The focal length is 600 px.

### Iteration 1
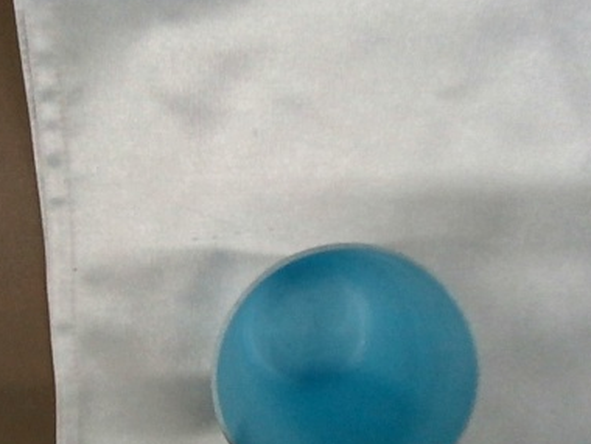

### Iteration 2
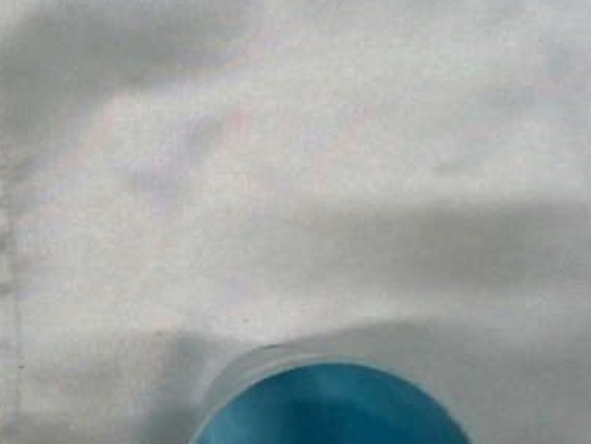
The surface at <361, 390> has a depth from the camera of 21.4 cm.
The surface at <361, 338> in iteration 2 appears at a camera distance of 21.9 cm.
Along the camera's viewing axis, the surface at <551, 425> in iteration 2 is 22.7 cm out.
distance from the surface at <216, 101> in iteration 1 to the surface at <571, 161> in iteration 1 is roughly 14.6 cm
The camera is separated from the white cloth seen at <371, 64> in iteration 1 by 25.2 cm.
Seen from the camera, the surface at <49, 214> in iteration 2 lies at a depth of 20.2 cm.
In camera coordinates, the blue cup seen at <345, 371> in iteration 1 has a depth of 25.0 cm.
